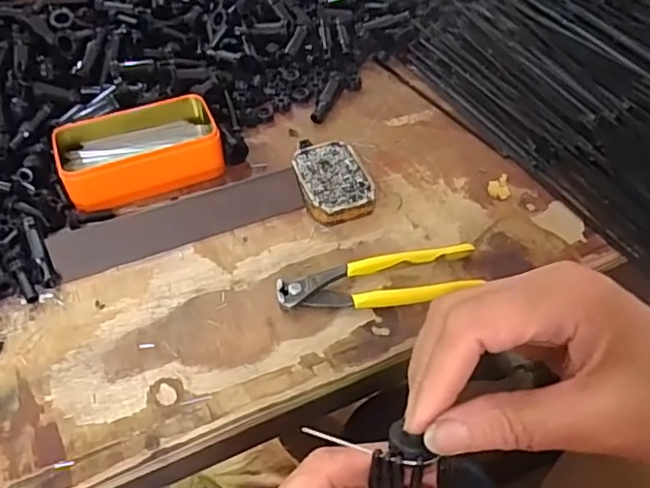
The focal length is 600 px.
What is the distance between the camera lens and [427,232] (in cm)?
52.5

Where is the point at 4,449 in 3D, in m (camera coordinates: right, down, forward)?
(-0.215, 0.138, 0.402)

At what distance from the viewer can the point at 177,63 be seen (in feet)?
2.080

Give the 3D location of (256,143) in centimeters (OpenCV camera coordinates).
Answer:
(-6.8, -10.0, 60.1)

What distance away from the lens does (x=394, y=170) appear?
0.575m

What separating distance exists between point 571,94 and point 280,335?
38.4 cm

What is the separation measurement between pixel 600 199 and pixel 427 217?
15.7cm

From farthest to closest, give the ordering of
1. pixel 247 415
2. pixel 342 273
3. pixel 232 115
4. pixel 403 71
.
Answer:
pixel 403 71 > pixel 232 115 > pixel 342 273 > pixel 247 415

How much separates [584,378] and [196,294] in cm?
33.5

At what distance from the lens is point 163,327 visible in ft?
1.534

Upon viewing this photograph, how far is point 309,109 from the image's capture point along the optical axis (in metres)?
0.637

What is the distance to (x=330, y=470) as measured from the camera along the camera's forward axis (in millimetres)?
235

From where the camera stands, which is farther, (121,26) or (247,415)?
(121,26)

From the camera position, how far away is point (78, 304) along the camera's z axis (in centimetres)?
47.9

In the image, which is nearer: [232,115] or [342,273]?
[342,273]

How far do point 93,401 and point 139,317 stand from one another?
73 millimetres

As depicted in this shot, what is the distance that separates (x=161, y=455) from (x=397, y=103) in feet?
1.385

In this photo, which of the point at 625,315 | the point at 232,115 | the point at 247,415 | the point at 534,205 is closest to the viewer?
the point at 625,315

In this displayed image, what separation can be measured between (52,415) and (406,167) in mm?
368

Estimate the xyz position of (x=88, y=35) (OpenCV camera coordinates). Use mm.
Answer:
(-243, -215, 617)

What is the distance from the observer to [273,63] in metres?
0.654

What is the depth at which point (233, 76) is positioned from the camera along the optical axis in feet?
2.059

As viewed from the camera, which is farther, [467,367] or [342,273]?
[342,273]
